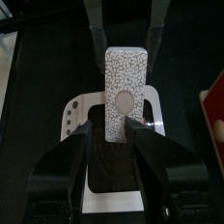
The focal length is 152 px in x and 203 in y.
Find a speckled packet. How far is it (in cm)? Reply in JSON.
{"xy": [127, 81], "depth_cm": 14.4}
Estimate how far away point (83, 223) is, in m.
0.249
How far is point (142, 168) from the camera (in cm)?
11.4
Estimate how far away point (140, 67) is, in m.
0.139
